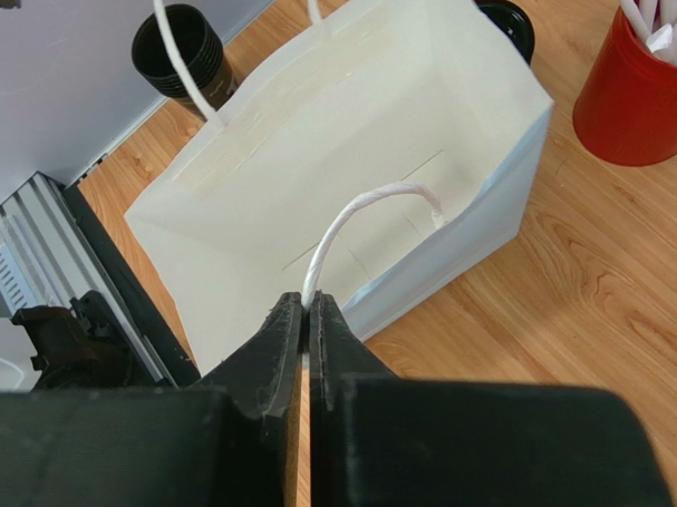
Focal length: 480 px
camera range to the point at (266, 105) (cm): 29
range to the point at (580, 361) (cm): 45
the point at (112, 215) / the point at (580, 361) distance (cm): 55
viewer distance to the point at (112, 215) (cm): 60
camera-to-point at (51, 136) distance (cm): 61
